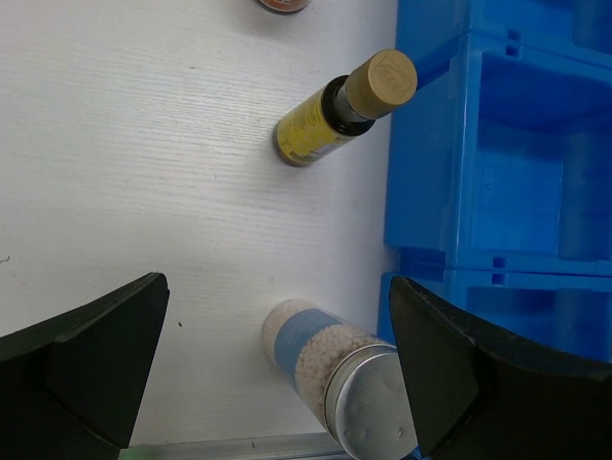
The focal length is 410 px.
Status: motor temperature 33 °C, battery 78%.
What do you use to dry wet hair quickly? A hair dryer
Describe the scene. A small bottle and a clear container of pale contents stand on a whitish surface, with part of another round object at the top edge. Blue plastic bins line the right side. Two dark gripper fingers reach in from the lower corners.
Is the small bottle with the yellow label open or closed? Closed, with its cap on
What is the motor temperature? 33 °C
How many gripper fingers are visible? Two gripper fingers are visible.
distance from camera to the point seen at x=345, y=107 in inches? Tell me briefly. Approximately 9 inches.
